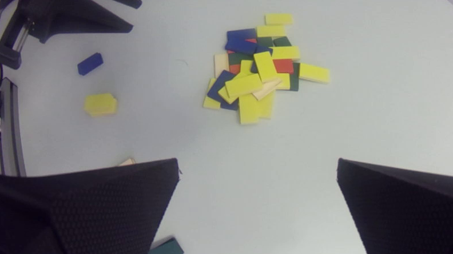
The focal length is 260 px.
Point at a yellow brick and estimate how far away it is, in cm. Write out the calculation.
Pixel: (313, 73)
Endpoints: (299, 70), (329, 76)
Apparent size = sqrt((329 - 299)^2 + (76 - 70)^2) = 31 px
Actual size: about 4.1 cm
Depth = focal length * actual size / apparent size = 260 * 4.1 / 31 = 34.4 cm
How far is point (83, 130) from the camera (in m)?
0.305
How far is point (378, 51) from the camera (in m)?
0.374
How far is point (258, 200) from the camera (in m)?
0.272
